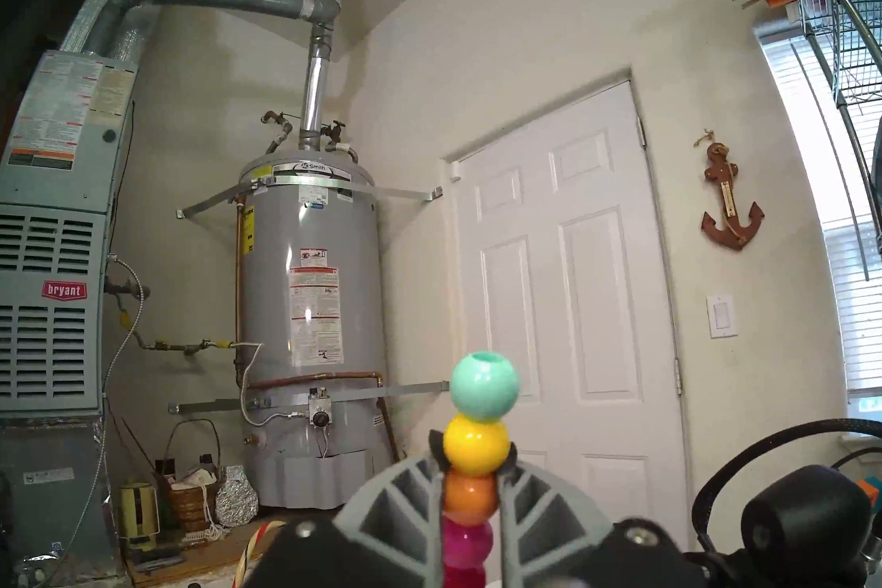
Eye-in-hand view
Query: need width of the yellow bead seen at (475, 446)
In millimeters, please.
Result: 16 mm
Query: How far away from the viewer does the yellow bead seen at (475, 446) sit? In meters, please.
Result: 0.092 m
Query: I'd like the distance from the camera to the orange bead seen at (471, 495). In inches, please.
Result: 3.9 in
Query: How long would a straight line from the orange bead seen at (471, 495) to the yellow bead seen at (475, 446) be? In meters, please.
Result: 0.016 m
